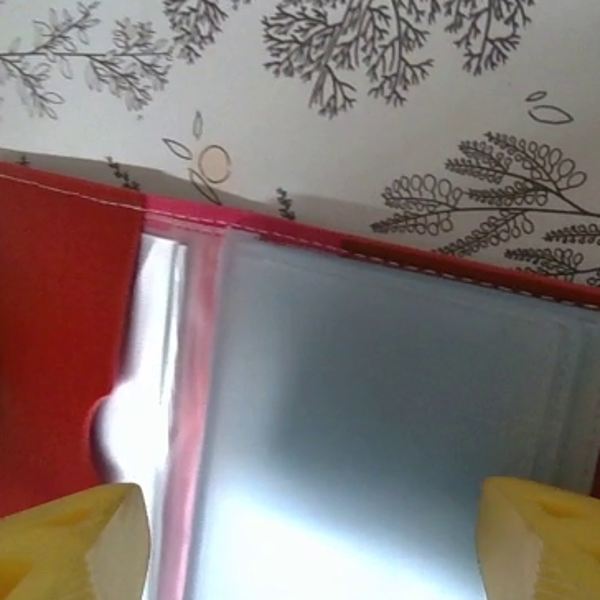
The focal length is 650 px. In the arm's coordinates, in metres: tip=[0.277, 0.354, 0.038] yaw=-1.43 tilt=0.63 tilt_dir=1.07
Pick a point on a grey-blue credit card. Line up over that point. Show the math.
Grey-blue credit card: at (399, 431)
Where the gripper would land: (368, 464)
Offset right in the picture ≈ 0.006 m
Offset up in the picture ≈ 0.007 m
Picture right, in the arm's axes = (cos(yaw), sin(yaw)) = (cos(-1.43), sin(-1.43)) = (0.140, -0.990)
Picture up, in the arm's axes = (-sin(yaw), cos(yaw)) = (0.990, 0.140)
Move = offset right × picture right + offset up × picture up = 0.006 × (0.140, -0.990) + 0.007 × (0.990, 0.140) = (0.008, -0.005) m
Goal = tip + move = (0.277, 0.354) + (0.008, -0.005) = (0.285, 0.349) m
Length of the move = √(0.008² + (-0.005)²) = 0.009 m
Lined up before moving (within 0.02 m)? 0.009 < 0.02, so yes
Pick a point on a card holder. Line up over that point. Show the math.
Card holder: at (53, 266)
Where the gripper would land: (368, 464)
Offset right in the picture ≈ -0.077 m
Offset up in the picture ≈ 0.032 m
Picture right, in the arm's axes = (cos(yaw), sin(yaw)) = (cos(-1.43), sin(-1.43)) = (0.140, -0.990)
Picture up, in the arm's axes = (-sin(yaw), cos(yaw)) = (0.990, 0.140)
Move = offset right × picture right + offset up × picture up = -0.077 × (0.140, -0.990) + 0.032 × (0.990, 0.140) = (0.021, 0.081) m
Goal = tip + move = (0.277, 0.354) + (0.021, 0.081) = (0.298, 0.435) m
Length of the move = √(0.021² + 0.081²) = 0.084 m
Lined up before moving (within 0.02 m)? 0.084 ≥ 0.02, so no
